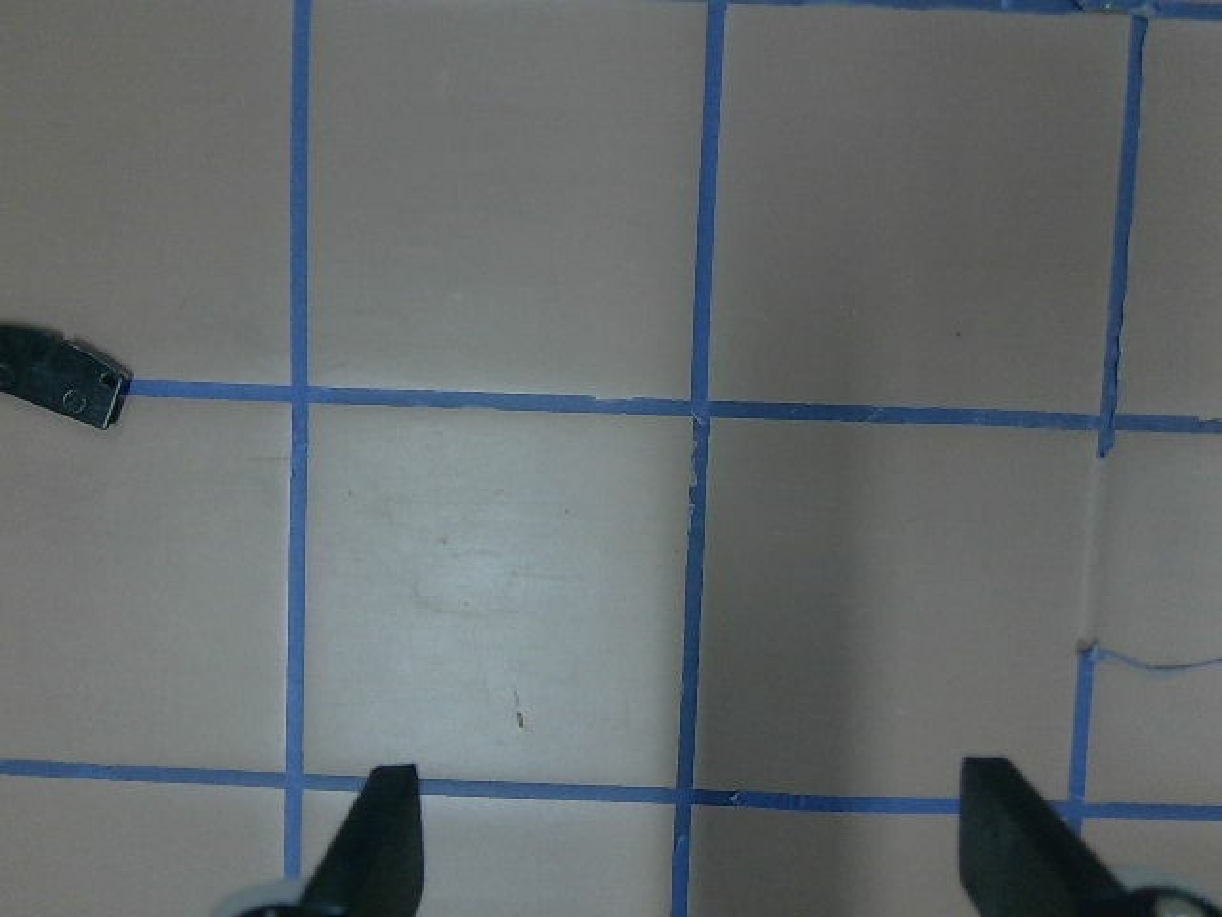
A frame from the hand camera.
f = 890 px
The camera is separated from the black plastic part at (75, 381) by 521 millimetres.
